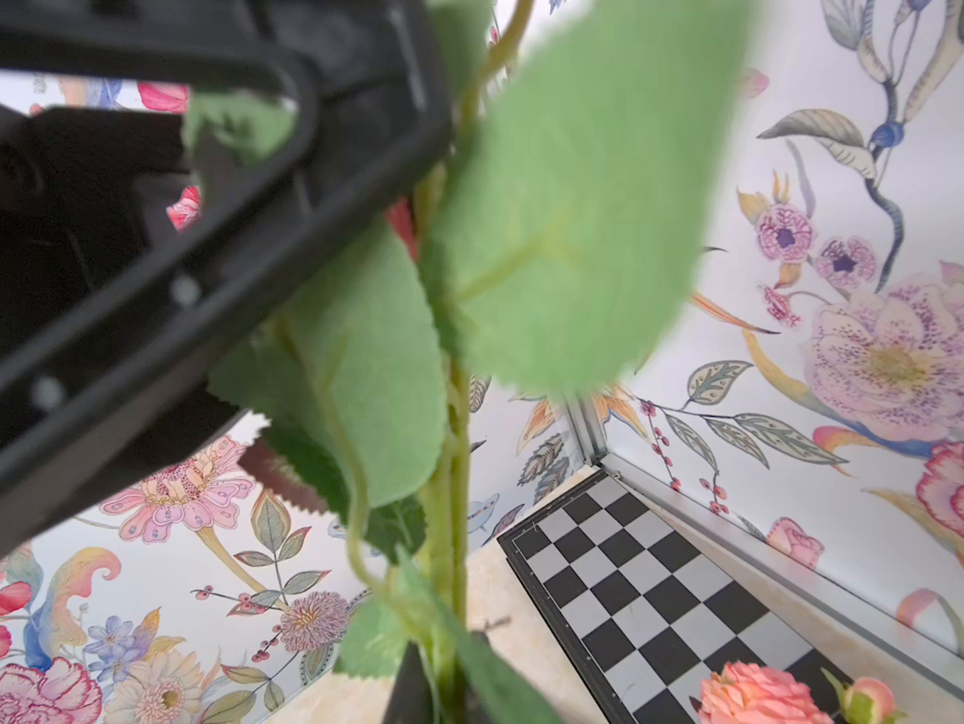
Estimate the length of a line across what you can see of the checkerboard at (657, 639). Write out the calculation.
True size ~ 16.3 cm
Edge pixels: (601, 706), (719, 567)
Size in pixels = sqrt((719 - 601)**2 + (706 - 567)**2) = 182 px
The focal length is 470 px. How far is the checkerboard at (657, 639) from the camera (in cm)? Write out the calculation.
Distance = focal length * true size / size in pixels = 470 * 16.3 / 182 = 42.1 cm
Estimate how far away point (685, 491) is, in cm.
57.3
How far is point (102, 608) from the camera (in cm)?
51.1
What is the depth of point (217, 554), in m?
0.545
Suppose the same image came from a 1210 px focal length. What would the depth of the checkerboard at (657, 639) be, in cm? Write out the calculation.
Distance = focal length * true size / size in pixels = 1210 * 16.3 / 182 = 108.4 cm
